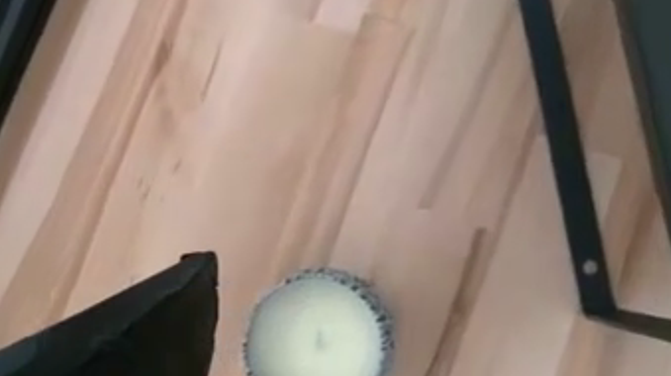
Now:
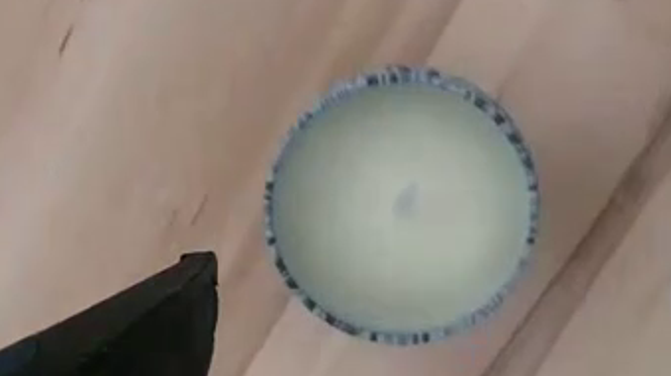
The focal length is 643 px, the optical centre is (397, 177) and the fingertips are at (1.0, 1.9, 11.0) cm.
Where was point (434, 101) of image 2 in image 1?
[323, 283]
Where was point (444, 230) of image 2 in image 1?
[340, 351]
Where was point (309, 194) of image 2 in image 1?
[269, 346]
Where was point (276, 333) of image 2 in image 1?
out of view
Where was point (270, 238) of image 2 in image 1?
[248, 372]
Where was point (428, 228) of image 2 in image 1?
[332, 352]
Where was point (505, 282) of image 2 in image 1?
[375, 374]
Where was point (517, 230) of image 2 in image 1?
[375, 344]
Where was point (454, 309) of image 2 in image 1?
out of view
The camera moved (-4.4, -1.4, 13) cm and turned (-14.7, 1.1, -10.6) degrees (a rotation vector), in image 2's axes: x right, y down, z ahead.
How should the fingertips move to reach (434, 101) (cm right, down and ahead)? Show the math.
Match in image 1: (323, 283)
Lens distortion: small
Corrected for the turn = (323, 283) rotated by (14.7, -1.1, 10.6) degrees = (308, 101)
Disparity in x = 308 - 434 = -126 px
Pixels from centre = 308 - 397 = -89 px
Depth = (focal length * move right - pixels from centre * move ahead) / disparity = (643 * (-4.4) - (-89) * 13) / (-126) = (-2829.2 - (-1157)) / (-126) = -1672.2 / (-126) = 13.3 cm
Right of the camera = (x - centre x) * depth / focal length = (434 - 397) * 13.3 / 643 = 0.8 cm
Down from the camera = (y - centre y) * depth / focal length = (101 - 177) * 13.3 / 643 = -1.6 cm
From the fingertips = (right, down, depth) - fingertips = (0.8, -1.6, 13.3) - (1.0, 1.9, 11.0) = (-0.2, -3.5, 2.3) cm
Between the fingers? no
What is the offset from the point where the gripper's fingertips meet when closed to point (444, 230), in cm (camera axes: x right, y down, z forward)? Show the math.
Match in image 1: (340, 351)
Lens distortion: small
Corrected for the turn = (340, 351) rotated by (14.7, -1.1, 10.6) degrees = (314, 169)
Disparity in x = 314 - 444 = -130 px
Pixels from centre = 314 - 397 = -83 px
Depth = (focal length * move right - pixels from centre * move ahead) / disparity = (643 * (-4.4) - (-83) * 13) / (-130) = (-2829.2 - (-1079)) / (-130) = -1750.2 / (-130) = 13.5 cm
Right of the camera = (x - centre x) * depth / focal length = (444 - 397) * 13.5 / 643 = 1.0 cm
Down from the camera = (y - centre y) * depth / focal length = (230 - 177) * 13.5 / 643 = 1.1 cm
From the fingertips = (right, down, depth) - fingertips = (1.0, 1.1, 13.5) - (1.0, 1.9, 11.0) = (0.0, -0.8, 2.5) cm
Between the fingers? no
